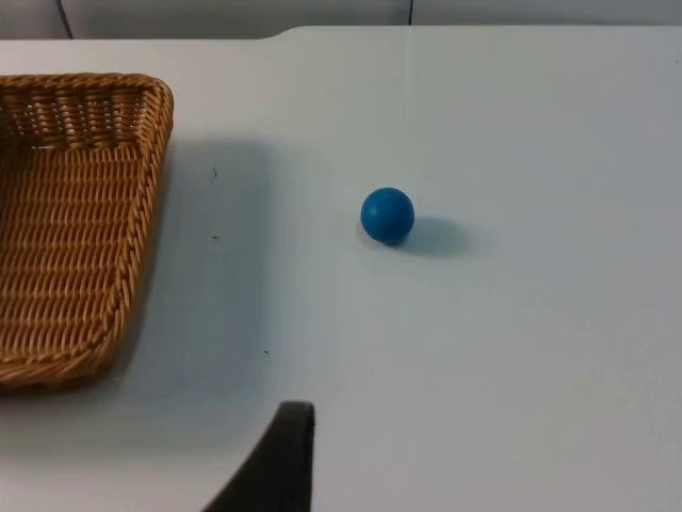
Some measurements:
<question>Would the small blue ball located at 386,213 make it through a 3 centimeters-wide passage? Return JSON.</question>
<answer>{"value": false}</answer>
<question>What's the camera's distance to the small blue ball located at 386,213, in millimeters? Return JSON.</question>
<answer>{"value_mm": 492}</answer>
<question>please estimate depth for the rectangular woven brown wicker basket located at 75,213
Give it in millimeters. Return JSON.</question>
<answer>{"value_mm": 532}</answer>
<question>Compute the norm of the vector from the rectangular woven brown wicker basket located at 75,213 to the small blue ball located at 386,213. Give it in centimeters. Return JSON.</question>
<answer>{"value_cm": 25.3}</answer>
